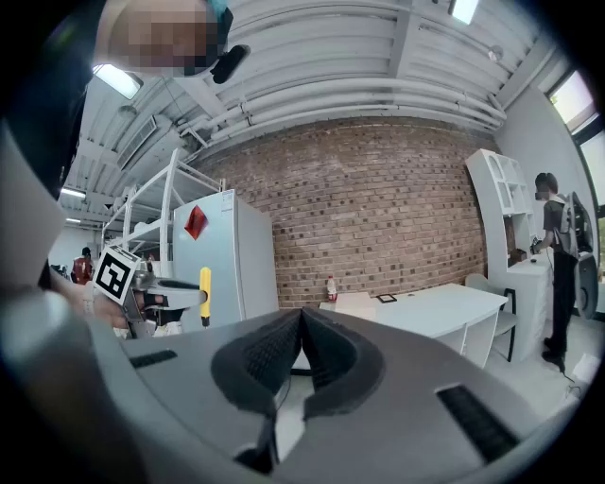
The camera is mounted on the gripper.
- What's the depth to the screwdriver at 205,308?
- approximately 8.9 inches
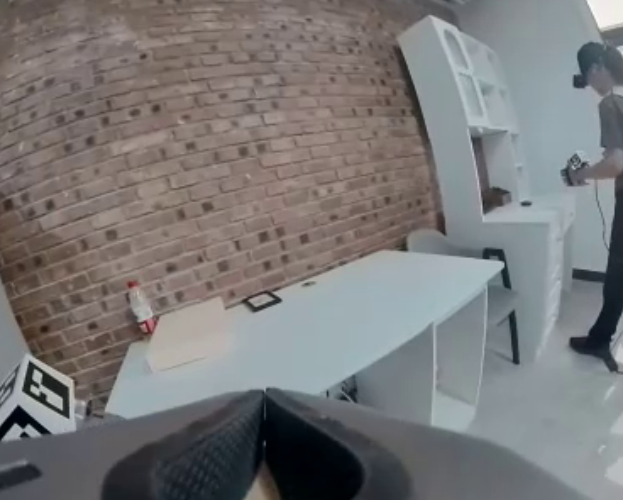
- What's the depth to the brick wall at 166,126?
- approximately 32.0 inches
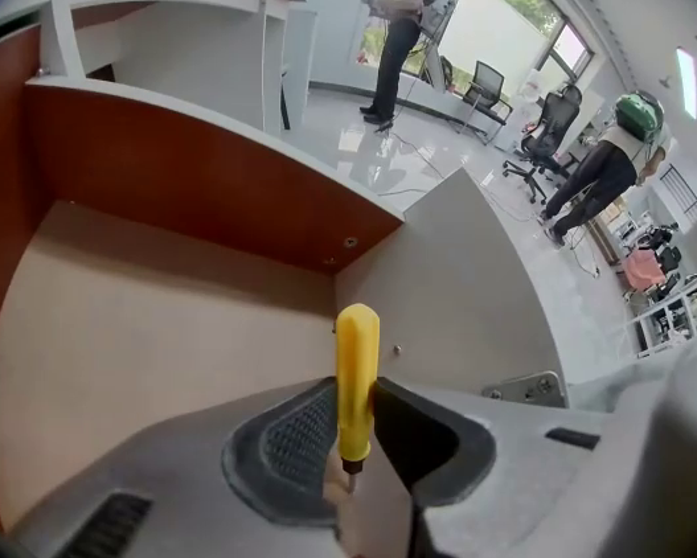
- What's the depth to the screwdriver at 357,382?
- approximately 3.8 inches
